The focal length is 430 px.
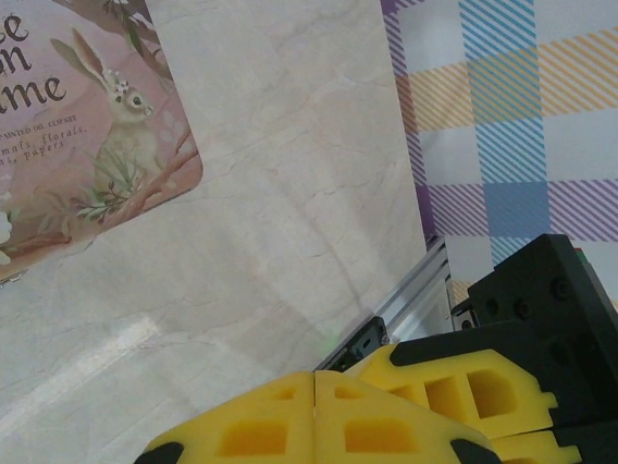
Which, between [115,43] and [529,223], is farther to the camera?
[529,223]

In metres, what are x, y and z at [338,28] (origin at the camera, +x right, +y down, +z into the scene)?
(0.035, -0.234, 0.490)

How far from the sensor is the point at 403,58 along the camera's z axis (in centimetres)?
62.7

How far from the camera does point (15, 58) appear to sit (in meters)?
0.194

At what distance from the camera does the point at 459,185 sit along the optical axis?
0.656 m

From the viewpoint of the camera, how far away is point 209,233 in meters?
0.375

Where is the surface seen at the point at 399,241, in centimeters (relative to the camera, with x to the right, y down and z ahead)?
(12.9, 1.3, 60.8)

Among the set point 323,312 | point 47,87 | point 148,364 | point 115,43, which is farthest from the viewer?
point 323,312

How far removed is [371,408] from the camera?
0.072m

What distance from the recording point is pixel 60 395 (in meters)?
0.292

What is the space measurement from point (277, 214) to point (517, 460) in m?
0.354

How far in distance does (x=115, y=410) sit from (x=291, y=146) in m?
0.284

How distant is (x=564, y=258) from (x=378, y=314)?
47.0 centimetres

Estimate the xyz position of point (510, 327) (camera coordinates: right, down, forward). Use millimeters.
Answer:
(52, 25, 109)

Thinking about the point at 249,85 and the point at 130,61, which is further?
the point at 249,85

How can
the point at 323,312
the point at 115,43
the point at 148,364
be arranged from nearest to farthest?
the point at 115,43 → the point at 148,364 → the point at 323,312

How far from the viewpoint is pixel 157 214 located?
0.339 metres

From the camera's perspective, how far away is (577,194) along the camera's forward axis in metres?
0.558

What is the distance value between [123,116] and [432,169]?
21.01 inches

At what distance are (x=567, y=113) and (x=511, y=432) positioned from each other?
544 mm

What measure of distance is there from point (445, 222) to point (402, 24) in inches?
12.21

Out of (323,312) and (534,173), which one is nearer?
(323,312)

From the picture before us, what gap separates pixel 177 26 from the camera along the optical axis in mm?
343
